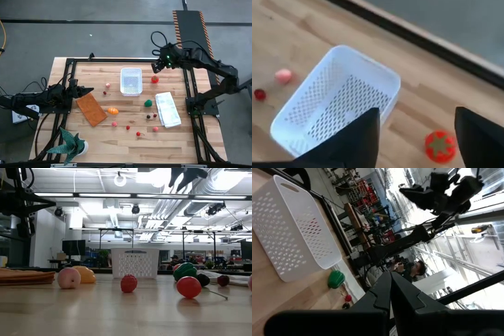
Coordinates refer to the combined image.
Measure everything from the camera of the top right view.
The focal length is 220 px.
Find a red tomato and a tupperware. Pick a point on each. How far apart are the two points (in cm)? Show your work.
Red tomato: pixel (440, 146), depth ~ 36.6 cm
Tupperware: pixel (338, 106), depth ~ 44.4 cm
Offset in the image plane ~ 20.0 cm
Depth offset = 44.4 - 36.6 = 7.8 cm
Straight-line distance = sqrt(offset in the image plane**2 + depth offset**2) = sqrt(20.0**2 + 7.8**2) = 21.5 cm
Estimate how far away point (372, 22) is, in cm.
51.7
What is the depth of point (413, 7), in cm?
159.9
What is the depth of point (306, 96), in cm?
39.6
